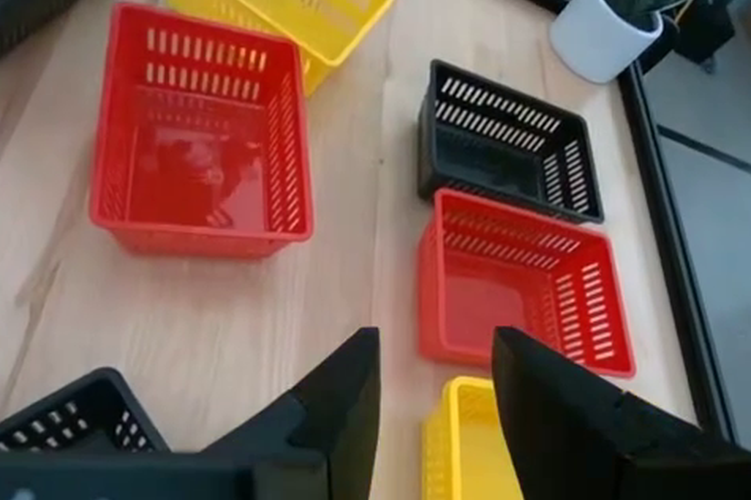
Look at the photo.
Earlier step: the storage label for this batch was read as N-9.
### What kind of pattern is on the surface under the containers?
Light wood grain

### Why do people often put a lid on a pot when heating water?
A lid keeps the heat in so the water boils faster.

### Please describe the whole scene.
Several open baskets in red, black and yellow are spread out on a light wooden surface. Two dark gripper fingers reach in from the bottom, and part of a white pot is visible near the top right.

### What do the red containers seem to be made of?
They seem to be made of plastic.

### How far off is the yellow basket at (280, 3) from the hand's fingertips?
0.417 m

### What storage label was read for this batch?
The storage label was read as N-9.

